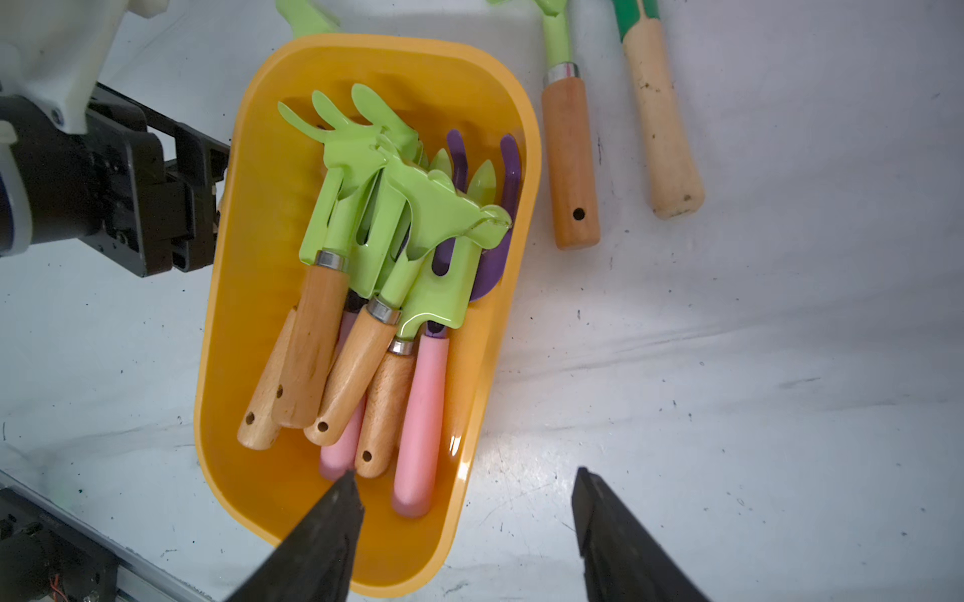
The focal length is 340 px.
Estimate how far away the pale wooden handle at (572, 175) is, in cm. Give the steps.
Physical size ≈ 8.1 cm
Edges: (563, 79), (579, 247)
Size in the image = √((579 − 563)² + (247 − 79)²) = 169 px
Depth = focal length × physical size ÷ size in the image = 340 × 8.1 ÷ 169 = 16.3 cm
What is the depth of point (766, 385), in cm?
16.9
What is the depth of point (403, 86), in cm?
17.0
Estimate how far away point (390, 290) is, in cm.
17.7
